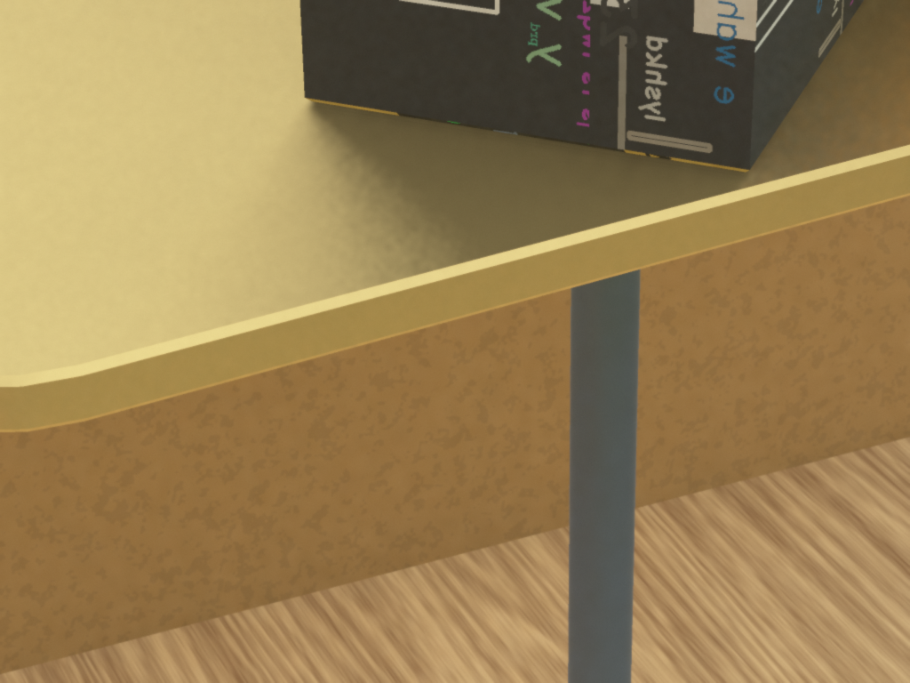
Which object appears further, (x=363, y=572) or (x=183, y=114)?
(x=363, y=572)

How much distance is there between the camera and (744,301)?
0.67 meters

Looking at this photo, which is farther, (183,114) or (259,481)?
(259,481)

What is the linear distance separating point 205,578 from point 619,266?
31.2 cm

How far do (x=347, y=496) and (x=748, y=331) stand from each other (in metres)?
0.11

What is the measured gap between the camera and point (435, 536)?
2.195 ft

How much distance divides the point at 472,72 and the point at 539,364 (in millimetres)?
290

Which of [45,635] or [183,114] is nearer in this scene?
[183,114]

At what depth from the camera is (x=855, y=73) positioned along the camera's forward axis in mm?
389

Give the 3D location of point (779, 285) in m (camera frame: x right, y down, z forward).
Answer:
(0.082, -0.014, 0.676)

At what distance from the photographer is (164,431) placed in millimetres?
622

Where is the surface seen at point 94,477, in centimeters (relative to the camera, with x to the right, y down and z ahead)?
(-8.3, 3.1, 62.0)

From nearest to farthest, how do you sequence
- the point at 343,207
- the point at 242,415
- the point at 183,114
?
the point at 343,207
the point at 183,114
the point at 242,415

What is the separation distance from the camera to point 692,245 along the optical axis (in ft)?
1.17

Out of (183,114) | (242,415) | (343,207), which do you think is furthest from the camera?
(242,415)

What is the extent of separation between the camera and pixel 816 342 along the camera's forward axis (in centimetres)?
69.0

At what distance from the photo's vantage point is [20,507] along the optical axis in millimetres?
616

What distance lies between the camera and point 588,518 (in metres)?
0.47

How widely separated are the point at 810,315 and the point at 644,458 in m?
0.06

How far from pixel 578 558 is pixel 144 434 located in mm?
169

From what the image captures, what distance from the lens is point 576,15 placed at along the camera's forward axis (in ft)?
1.18

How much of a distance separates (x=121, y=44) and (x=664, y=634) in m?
0.29

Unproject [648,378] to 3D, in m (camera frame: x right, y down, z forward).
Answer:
(0.048, 0.009, 0.673)
